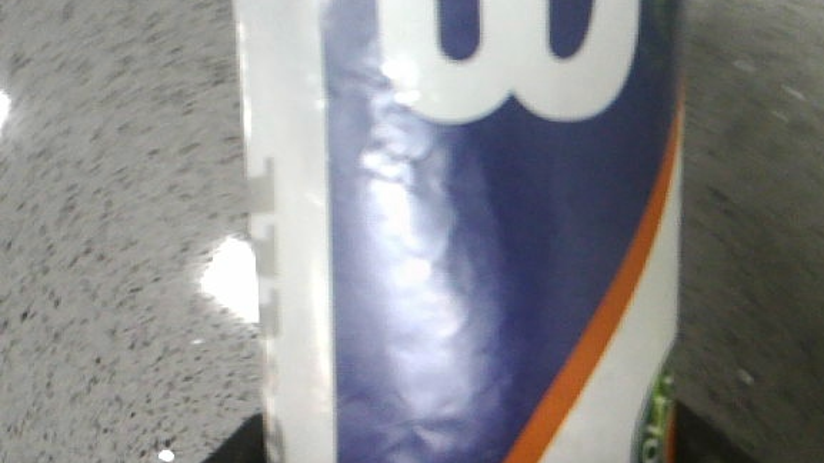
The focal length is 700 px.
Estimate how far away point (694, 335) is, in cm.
19.7
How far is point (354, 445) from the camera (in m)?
0.083
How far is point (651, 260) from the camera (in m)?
0.085
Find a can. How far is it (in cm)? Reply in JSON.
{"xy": [471, 297], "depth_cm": 8.0}
